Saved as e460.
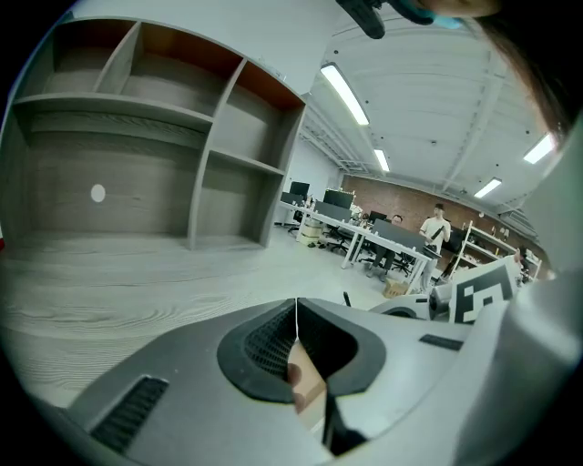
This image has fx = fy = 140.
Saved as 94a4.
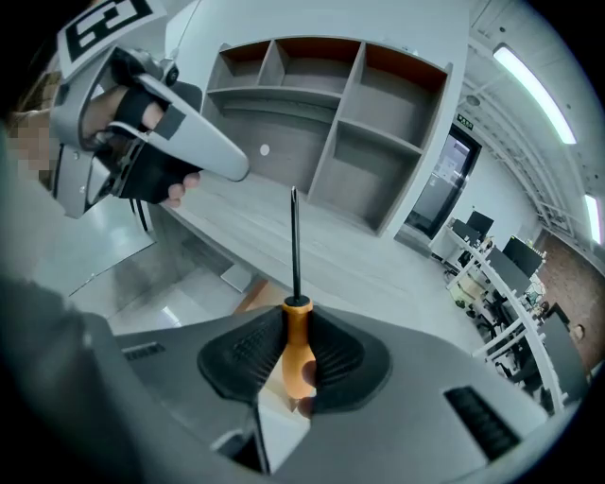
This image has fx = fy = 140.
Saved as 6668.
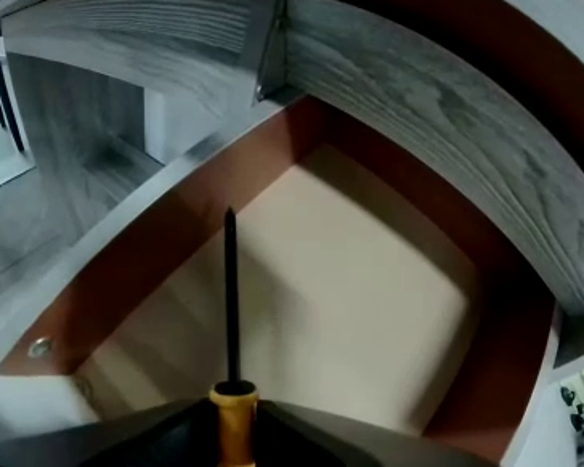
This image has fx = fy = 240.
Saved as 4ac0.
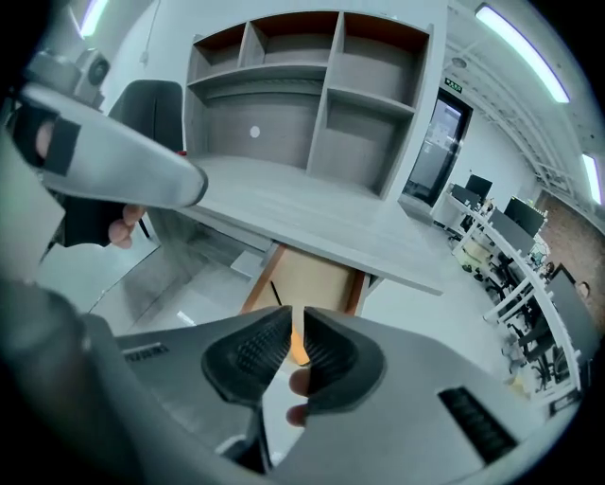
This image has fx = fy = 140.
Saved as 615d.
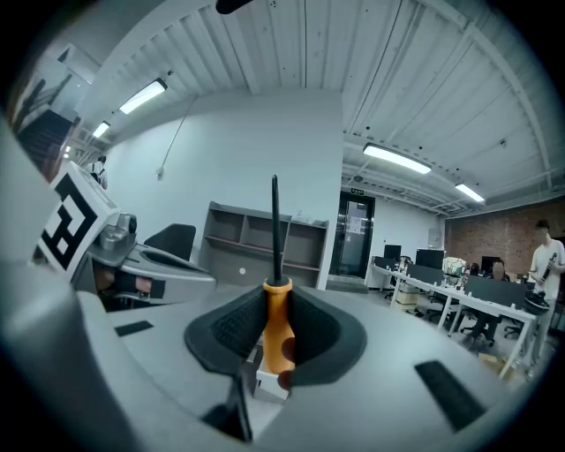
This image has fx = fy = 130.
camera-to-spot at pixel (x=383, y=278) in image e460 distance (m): 2.27
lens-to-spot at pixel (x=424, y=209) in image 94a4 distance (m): 2.44
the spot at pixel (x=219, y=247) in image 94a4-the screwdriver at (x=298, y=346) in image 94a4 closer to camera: screwdriver at (x=298, y=346) in image 94a4
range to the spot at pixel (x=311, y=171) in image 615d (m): 1.01
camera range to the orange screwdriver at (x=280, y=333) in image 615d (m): 0.10
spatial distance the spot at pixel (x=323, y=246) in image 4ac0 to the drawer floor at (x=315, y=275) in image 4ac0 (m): 0.14
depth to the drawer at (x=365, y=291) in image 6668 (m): 0.14
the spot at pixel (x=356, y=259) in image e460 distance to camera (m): 3.07
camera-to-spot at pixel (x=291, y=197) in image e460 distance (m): 3.30
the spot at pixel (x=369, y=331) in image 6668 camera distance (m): 0.13
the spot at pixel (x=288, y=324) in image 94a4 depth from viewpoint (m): 0.10
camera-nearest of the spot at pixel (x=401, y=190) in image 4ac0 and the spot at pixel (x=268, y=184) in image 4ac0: spot at pixel (x=268, y=184) in image 4ac0
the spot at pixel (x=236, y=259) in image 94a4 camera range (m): 0.20
